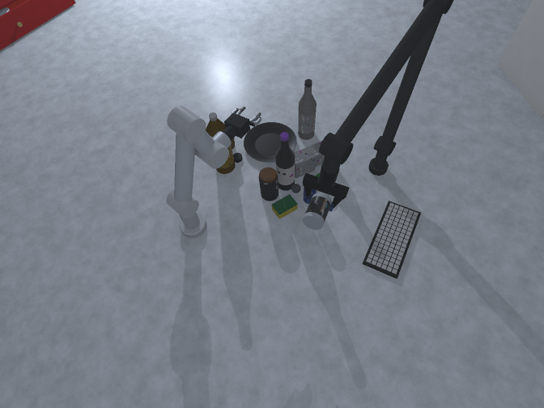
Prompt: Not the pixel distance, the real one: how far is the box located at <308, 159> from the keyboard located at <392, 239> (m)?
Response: 0.46 m

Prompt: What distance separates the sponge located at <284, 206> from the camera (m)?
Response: 1.48 m

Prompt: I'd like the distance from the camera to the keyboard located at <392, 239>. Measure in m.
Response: 1.41 m

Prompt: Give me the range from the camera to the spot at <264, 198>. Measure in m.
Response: 1.53 m

